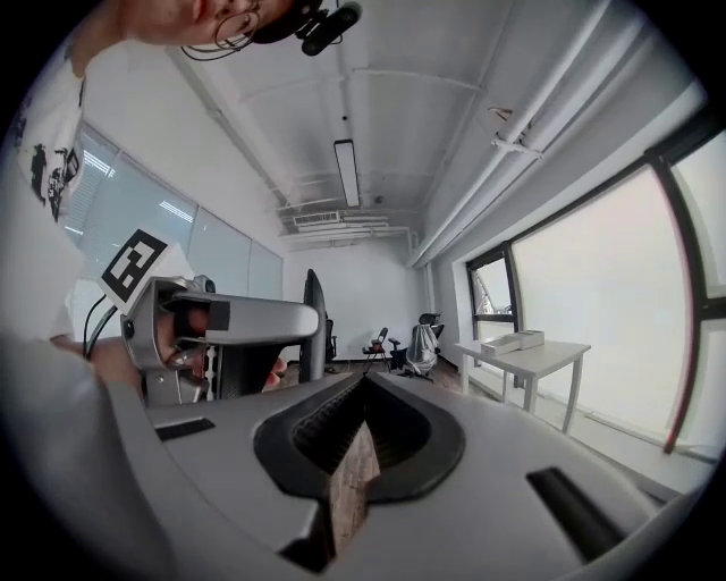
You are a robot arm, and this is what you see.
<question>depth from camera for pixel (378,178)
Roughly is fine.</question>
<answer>260 cm</answer>
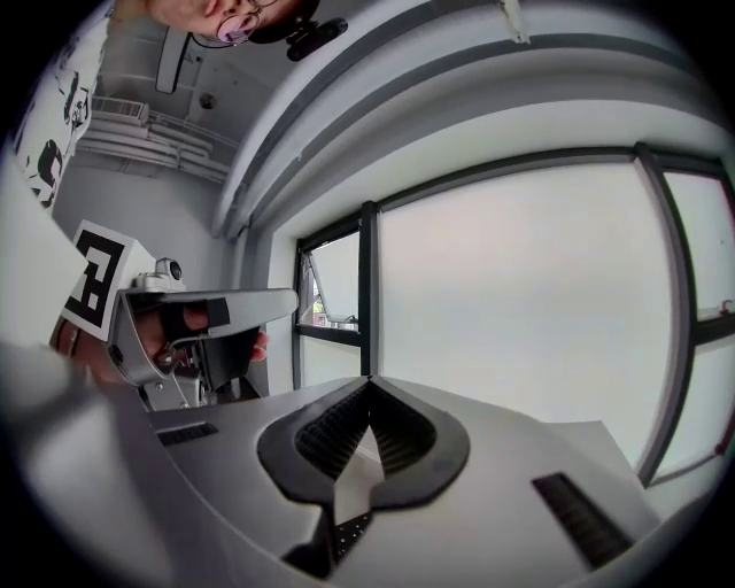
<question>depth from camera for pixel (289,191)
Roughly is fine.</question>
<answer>124 cm</answer>
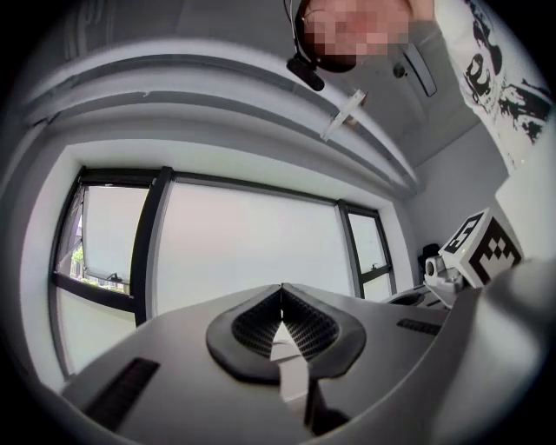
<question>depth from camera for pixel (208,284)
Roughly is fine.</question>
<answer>70 cm</answer>
